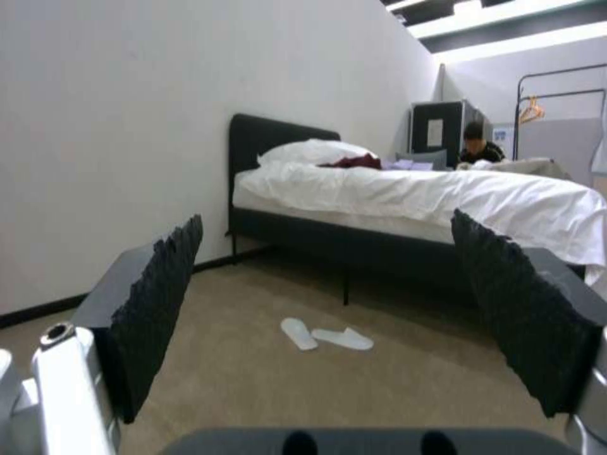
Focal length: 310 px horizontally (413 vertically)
[request] the point at (320, 191) further than 1 meter from cam
[reply] Yes.
[request] I want the one farther from the camera, the point at (374, 54) or the point at (258, 406).
[reply] point at (374, 54)
[request] From the point at (95, 252), how far is the point at (258, 406)? In m, please. Number only.
[reply] 1.14
[request] At what distance from the camera does the point at (244, 259) appear? In m, please. Number only.
[reply] 2.32
